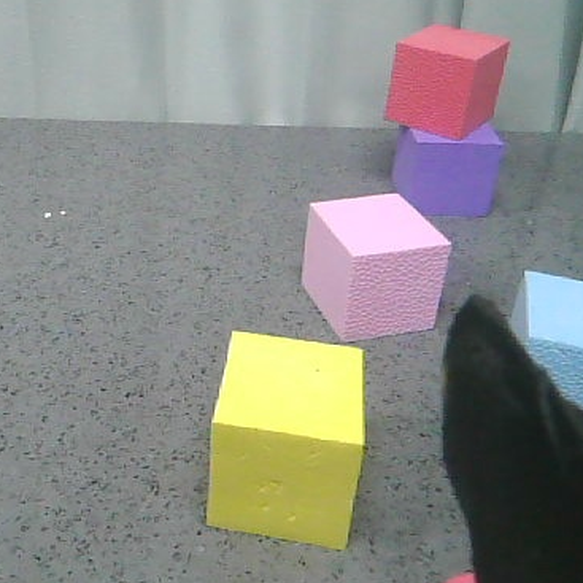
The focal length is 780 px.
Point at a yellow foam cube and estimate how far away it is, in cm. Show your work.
Position in the image: (286, 424)
Edge pixels: (271, 536), (304, 342)
Size in the image = sqrt((304 - 271)^2 + (536 - 342)^2) = 197 px
Physical size: about 8.3 cm
Distance = focal length * physical size / size in the image = 780 * 8.3 / 197 = 32.9 cm
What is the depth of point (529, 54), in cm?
69.1
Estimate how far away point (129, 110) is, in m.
0.734
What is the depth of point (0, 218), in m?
0.572
